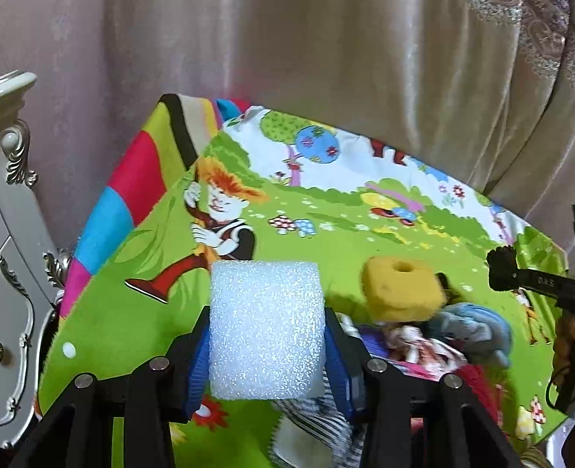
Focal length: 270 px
How much distance lies between the surface at (389, 248) and the cartoon-print cloth seen at (358, 229), point to point? Report lengths in mm. about 55 millimetres
Which is further into the scene, the white foam block seen at (266, 331) or the cartoon-print cloth seen at (358, 229)? the cartoon-print cloth
distance the white foam block seen at (266, 331) and the surface at (203, 109)
Report lengths in mm. about 366 millimetres
Kindly provide the distance between the surface at (480, 151) and the surface at (332, 389). Report lengths in mm. about 691 millimetres
How far does the camera sit from the surface at (389, 248)? Report lengths in mm. about 378 millimetres
What's the depth to the surface at (353, 441)? Report lengths in mm. about 107 millimetres
